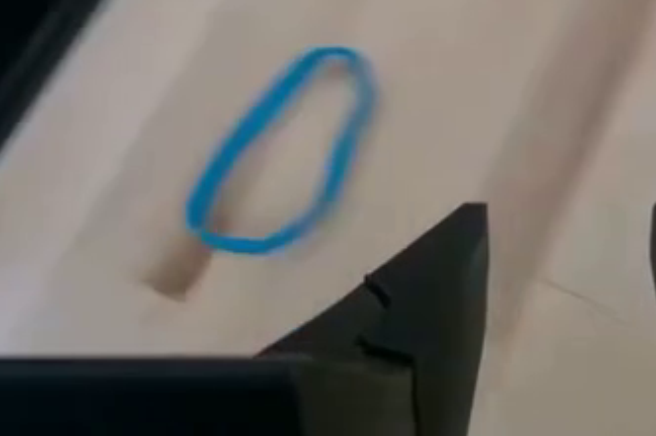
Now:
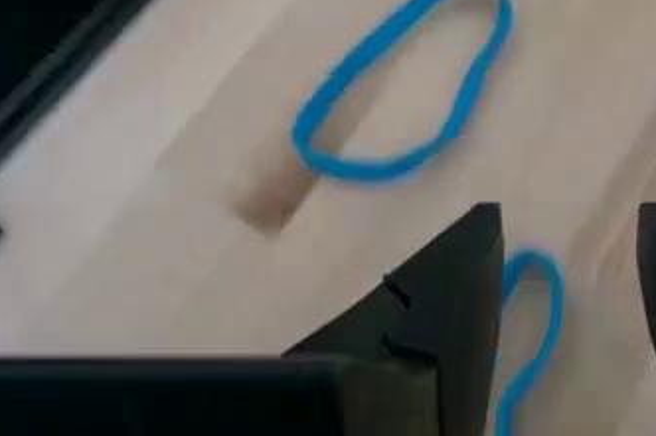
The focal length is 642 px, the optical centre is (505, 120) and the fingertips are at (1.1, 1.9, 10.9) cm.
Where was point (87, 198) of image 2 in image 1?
[15, 276]
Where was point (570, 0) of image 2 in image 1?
[421, 70]
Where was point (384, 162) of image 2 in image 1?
[270, 231]
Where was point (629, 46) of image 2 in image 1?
[472, 112]
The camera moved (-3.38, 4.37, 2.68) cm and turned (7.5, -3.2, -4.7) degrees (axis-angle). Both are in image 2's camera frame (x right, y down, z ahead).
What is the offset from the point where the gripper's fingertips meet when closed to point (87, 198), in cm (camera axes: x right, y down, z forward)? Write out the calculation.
Same point in image 1: (15, 276)
Lens distortion: small
Without the rotation = (15, 276) rotated by (-7.5, 3.2, 4.7) degrees = (39, 320)
Parallax in y = 320 - 198 = 122 px
Pixels from centre = 320 - 120 = 200 px
Depth = (focal length * move down - pixels from centre * move ahead) / parallax = (642 * 4.37 - 200 * 2.68) / 122 = (2805.54 - 536) / 122 = 2269.54 / 122 = 18.6 cm
Right of the camera: about -12.3 cm
Down from the camera: about 2.3 cm
From the fingertips = (right, down, depth) - fingertips = (-12.3, 2.3, 18.6) - (1.1, 1.9, 10.9) = (-13.4, 0.4, 7.7) cm
Is that point where the fingertips would close? no
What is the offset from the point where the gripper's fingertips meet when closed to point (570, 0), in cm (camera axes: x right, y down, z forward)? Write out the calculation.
Same point in image 1: (421, 70)
Lens distortion: small
Without the rotation = (421, 70) rotated by (-7.5, 3.2, 4.7) degrees = (458, 149)
Parallax in y = 149 - 0 = 149 px
Pixels from centre = 149 - 120 = 29 px
Depth = (focal length * move down - pixels from centre * move ahead) / parallax = (642 * 4.37 - 29 * 2.68) / 149 = (2805.54 - 77.72) / 149 = 2727.82 / 149 = 18.3 cm
Right of the camera = (x - centre x) * depth / focal length = (570 - 505) * 18.3 / 642 = 1.9 cm
Down from the camera = (y - centre y) * depth / focal length = (0 - 120) * 18.3 / 642 = -3.4 cm
From the fingertips = (right, down, depth) - fingertips = (1.9, -3.4, 18.3) - (1.1, 1.9, 10.9) = (0.8, -5.3, 7.4) cm
Is that point where the fingertips would close? no
